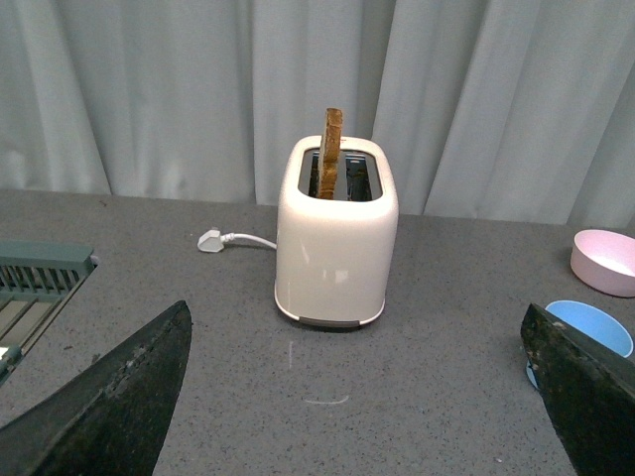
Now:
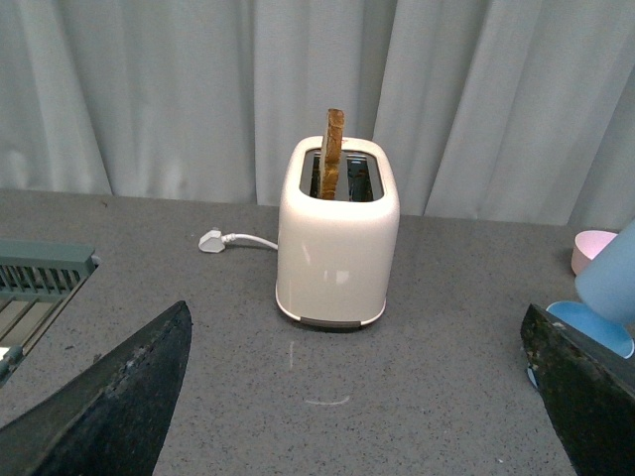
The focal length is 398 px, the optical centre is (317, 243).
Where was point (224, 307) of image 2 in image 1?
[223, 307]
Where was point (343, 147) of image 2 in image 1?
[342, 146]
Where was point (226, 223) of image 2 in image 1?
[225, 223]
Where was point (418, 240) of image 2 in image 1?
[417, 239]
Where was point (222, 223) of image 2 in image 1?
[221, 223]
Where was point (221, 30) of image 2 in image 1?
[220, 29]
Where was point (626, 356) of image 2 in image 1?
[625, 355]
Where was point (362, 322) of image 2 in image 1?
[361, 322]
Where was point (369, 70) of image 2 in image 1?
[368, 70]
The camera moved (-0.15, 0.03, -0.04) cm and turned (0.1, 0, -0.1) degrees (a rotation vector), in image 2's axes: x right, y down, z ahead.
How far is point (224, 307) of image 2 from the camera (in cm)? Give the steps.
In image 1: (223, 307)
Lens distortion: small
With the camera's turn undone = (223, 307) rotated by (-0.1, 0, 0.1) degrees = (223, 308)
Parallax in x = 223 - 224 = -1 px, too small to triangulate
Estimated depth: about 49.5 cm
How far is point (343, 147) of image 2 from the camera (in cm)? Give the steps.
In image 1: (342, 146)
Lens distortion: small
With the camera's turn undone = (342, 146) rotated by (-0.1, 0, 0.1) degrees = (342, 147)
Parallax in x = 342 - 343 = -1 px, too small to triangulate
Estimated depth: about 51.8 cm
